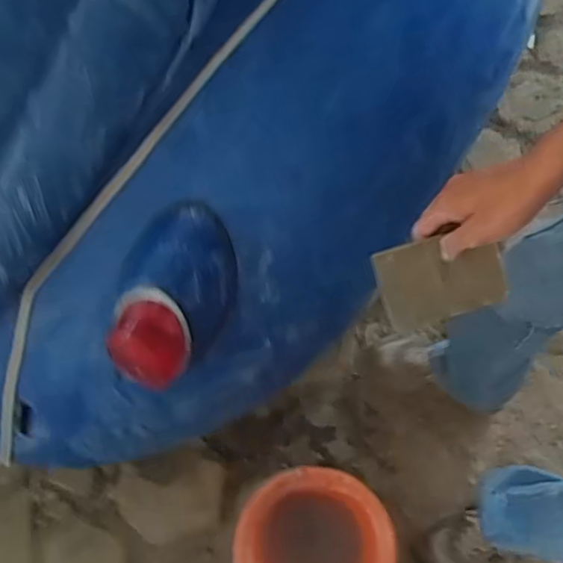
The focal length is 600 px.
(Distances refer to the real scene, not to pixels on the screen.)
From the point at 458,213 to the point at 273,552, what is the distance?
2.130ft

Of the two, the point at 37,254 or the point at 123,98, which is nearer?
the point at 123,98

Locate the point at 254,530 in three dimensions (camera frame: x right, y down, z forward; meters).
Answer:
(-0.043, 0.392, 0.941)

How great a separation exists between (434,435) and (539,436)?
20.2 centimetres

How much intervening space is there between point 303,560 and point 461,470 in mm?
370

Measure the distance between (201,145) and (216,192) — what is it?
2.03 inches

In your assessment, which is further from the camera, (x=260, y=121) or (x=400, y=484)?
(x=400, y=484)

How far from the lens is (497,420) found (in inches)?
45.43

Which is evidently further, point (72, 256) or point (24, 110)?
point (72, 256)

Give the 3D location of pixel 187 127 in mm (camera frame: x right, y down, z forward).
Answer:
(-100, -164, 635)

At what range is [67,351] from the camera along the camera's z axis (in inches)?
30.11

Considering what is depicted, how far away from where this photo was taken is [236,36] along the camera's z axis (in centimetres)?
60.7

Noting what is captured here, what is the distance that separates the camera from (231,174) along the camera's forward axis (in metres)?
0.645

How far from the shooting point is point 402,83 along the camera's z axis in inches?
25.20

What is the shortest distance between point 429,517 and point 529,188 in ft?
2.618

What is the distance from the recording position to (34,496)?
3.560 feet

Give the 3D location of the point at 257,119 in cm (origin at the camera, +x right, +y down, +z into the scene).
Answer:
(-2.5, -17.1, 63.0)

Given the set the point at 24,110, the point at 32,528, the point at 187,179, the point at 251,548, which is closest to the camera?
the point at 24,110

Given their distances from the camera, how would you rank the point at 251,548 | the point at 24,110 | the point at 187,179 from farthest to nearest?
the point at 251,548 > the point at 187,179 > the point at 24,110

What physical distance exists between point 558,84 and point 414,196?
1056 millimetres

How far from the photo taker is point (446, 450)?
3.734 ft

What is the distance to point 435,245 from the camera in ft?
1.855

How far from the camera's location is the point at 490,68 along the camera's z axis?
0.675m
